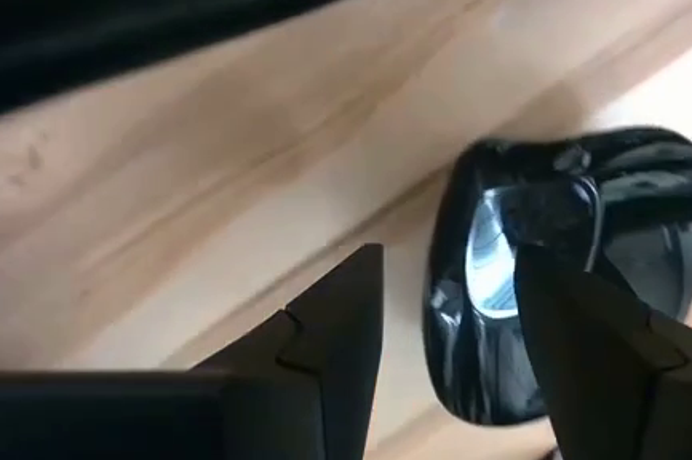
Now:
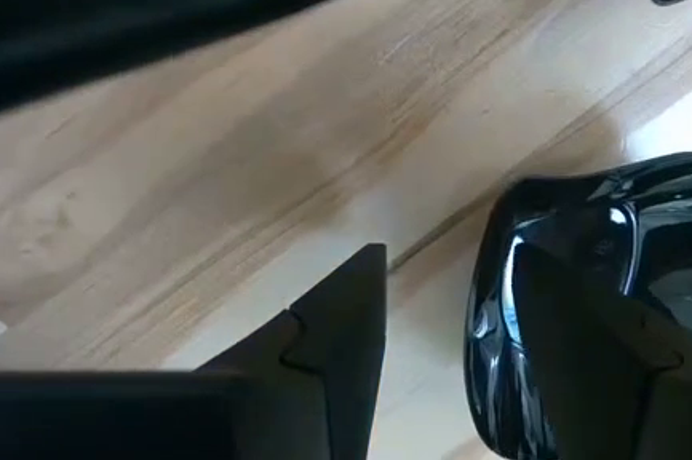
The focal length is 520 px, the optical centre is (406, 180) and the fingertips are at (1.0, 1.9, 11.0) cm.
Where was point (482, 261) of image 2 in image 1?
[440, 230]
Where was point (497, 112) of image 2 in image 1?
[465, 80]
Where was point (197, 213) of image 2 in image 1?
[168, 161]
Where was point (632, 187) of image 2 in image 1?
[591, 162]
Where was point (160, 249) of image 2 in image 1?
[131, 195]
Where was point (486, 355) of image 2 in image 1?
[445, 323]
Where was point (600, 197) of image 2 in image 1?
[562, 170]
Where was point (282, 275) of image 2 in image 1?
[245, 231]
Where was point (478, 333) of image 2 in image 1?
[435, 301]
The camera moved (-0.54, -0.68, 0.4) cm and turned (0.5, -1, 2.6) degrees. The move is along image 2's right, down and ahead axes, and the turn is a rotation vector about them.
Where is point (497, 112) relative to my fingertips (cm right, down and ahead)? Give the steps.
In image 1: (465, 80)
Lens distortion: small
Corrected for the turn = (465, 80) rotated by (-0.5, 1, -2.6) degrees = (470, 82)
Disparity in y = 82 − 112 = -30 px
Pixels from centre = 82 − 180 = -98 px
Depth = (focal length × move down − pixels from centre × move ahead) ÷ disparity = (520 × (-0.68) − (-98) × 0.4) ÷ (-30) = (-353.6 − (-39.2)) ÷ (-30) = -314.4 ÷ (-30) = 10.5 cm
Right of the camera = (x − centre x) × depth ÷ focal length = (497 − 406) × 10.5 ÷ 520 = 1.8 cm
Down from the camera = (y − centre y) × depth ÷ focal length = (112 − 180) × 10.5 ÷ 520 = -1.4 cm
Offset = (right, down, depth) − fingertips = (1.8, -1.4, 10.5) − (1.0, 1.9, 11.0) = (0.8, -3.3, -0.5) cm
Would closing now pinch that exact spot? no
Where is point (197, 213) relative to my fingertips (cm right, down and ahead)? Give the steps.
In image 1: (168, 161)
Lens distortion: small
Corrected for the turn = (168, 161) rotated by (-0.5, 1, -2.6) degrees = (178, 176)
Disparity in y = 176 − 213 = -37 px
Pixels from centre = 176 − 180 = -4 px
Depth = (focal length × move down − pixels from centre × move ahead) ÷ disparity = (520 × (-0.68) − (-4) × 0.4) ÷ (-37) = (-353.6 − (-1.6)) ÷ (-37) = -352 ÷ (-37) = 9.5 cm
Right of the camera = (x − centre x) × depth ÷ focal length = (197 − 406) × 9.5 ÷ 520 = -3.8 cm
Down from the camera = (y − centre y) × depth ÷ focal length = (213 − 180) × 9.5 ÷ 520 = 0.6 cm
Offset = (right, down, depth) − fingertips = (-3.8, 0.6, 9.5) − (1.0, 1.9, 11.0) = (-4.8, -1.3, -1.5) cm
Would closing now pinch that exact spot? maybe
